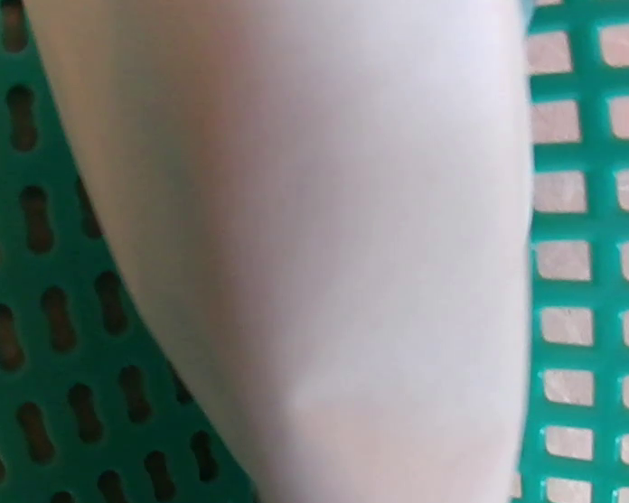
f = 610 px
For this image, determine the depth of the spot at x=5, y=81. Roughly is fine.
3 inches

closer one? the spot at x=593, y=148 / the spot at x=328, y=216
the spot at x=328, y=216

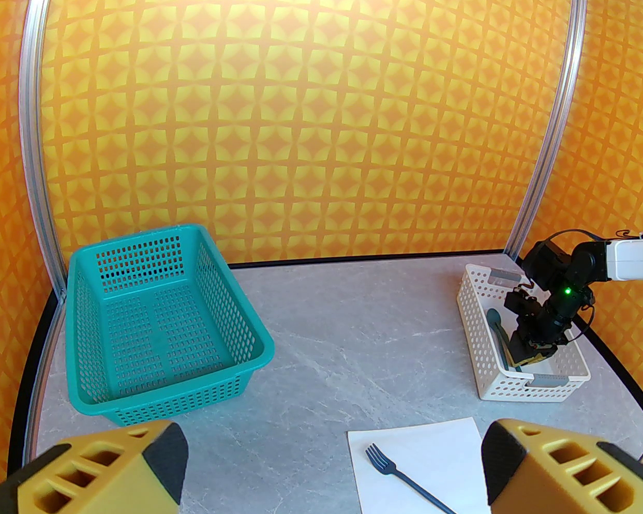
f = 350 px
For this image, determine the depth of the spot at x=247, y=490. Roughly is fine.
13 inches

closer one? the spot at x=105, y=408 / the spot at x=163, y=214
the spot at x=105, y=408

